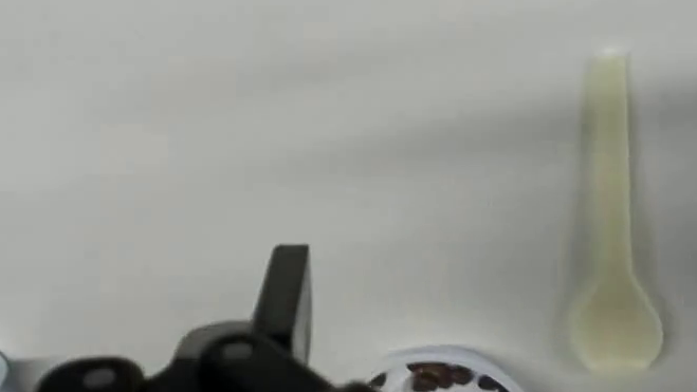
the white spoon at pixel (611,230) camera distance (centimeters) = 30
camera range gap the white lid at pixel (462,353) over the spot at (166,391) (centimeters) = 24
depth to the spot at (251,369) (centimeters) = 11
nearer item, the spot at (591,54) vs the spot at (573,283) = spot at (591,54)
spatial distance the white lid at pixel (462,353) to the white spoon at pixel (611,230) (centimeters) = 9
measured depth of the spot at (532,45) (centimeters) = 26
